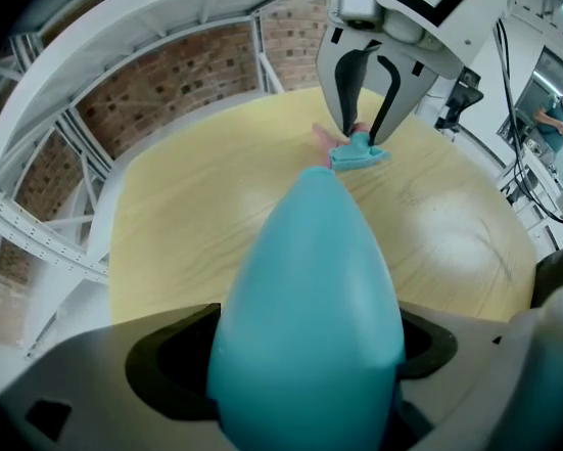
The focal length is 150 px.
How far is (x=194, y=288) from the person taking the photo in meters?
0.122

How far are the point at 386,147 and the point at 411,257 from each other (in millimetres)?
165

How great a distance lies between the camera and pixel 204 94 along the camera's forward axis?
0.667 m

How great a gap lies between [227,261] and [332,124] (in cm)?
24.7

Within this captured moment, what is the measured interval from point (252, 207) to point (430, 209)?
0.197 meters

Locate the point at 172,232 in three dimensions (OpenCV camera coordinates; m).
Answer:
(-0.119, 0.007, 0.152)

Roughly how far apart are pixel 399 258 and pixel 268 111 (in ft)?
1.004

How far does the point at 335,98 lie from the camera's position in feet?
0.426

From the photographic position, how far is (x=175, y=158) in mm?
218

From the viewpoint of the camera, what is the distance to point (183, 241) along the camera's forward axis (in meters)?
0.145

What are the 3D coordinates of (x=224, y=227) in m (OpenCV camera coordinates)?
(-0.055, 0.002, 0.147)

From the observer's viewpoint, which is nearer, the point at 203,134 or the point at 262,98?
the point at 203,134

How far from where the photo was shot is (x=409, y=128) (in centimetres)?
20.6

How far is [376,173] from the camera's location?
15.9 cm

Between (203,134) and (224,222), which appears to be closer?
(224,222)

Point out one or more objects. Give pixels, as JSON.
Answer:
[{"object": "person", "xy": [561, 119]}, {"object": "teal spray bottle", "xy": [311, 312]}, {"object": "brick wall", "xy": [161, 83]}]

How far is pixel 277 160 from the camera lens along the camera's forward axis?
183 millimetres

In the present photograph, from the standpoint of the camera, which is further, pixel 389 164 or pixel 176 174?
pixel 176 174
